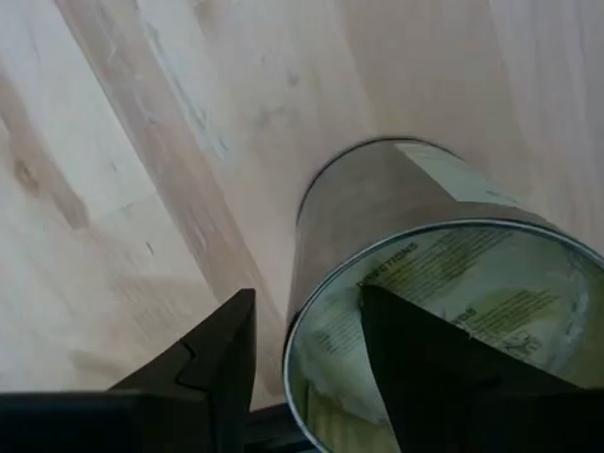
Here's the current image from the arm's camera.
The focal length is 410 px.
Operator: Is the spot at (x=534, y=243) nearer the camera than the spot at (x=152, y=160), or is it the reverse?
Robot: the spot at (x=534, y=243)
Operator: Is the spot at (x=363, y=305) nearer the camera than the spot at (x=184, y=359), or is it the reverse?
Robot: the spot at (x=184, y=359)
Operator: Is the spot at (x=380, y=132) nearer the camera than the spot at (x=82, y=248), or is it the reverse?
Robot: the spot at (x=380, y=132)
